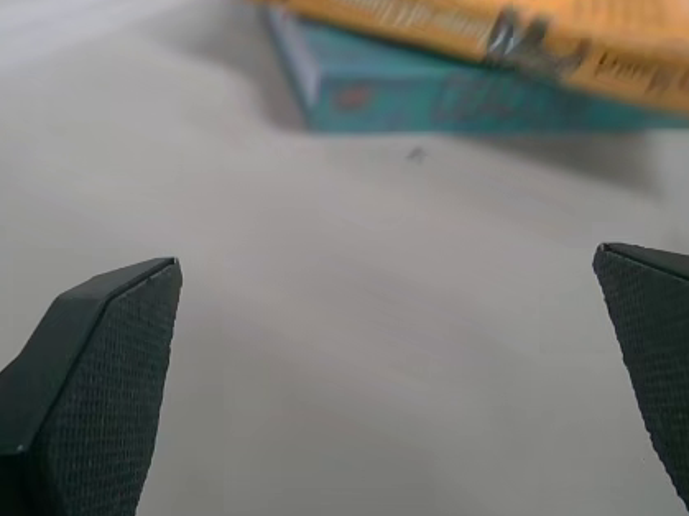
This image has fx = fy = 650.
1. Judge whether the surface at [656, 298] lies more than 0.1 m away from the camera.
Nope
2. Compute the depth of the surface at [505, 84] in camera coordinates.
0.279 m
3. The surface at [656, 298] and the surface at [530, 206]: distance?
0.179 m
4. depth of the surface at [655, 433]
0.087 m
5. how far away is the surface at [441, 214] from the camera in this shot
0.246 m
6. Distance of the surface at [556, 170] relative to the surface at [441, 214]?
0.071 m
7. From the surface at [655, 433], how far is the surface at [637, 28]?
0.228 m
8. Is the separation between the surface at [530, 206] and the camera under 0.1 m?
Nope
